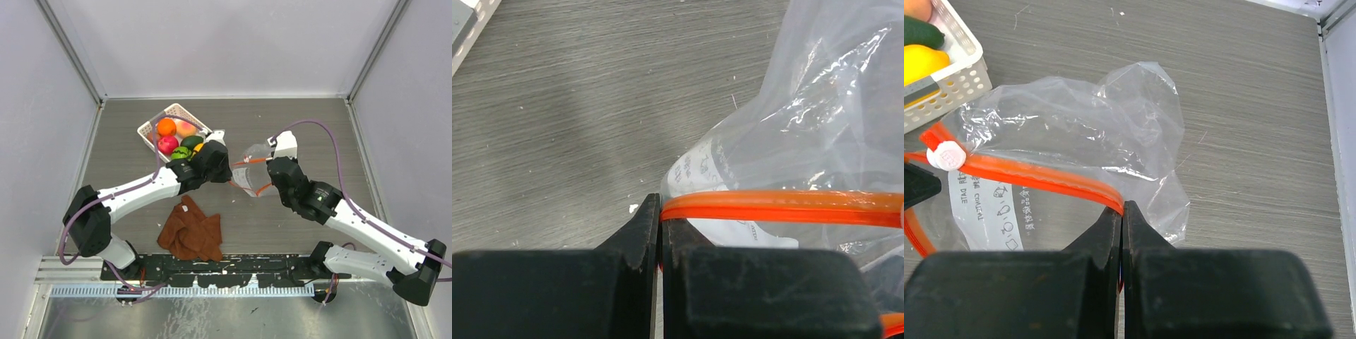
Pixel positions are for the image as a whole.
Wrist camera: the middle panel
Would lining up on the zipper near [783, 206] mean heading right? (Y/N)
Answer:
Y
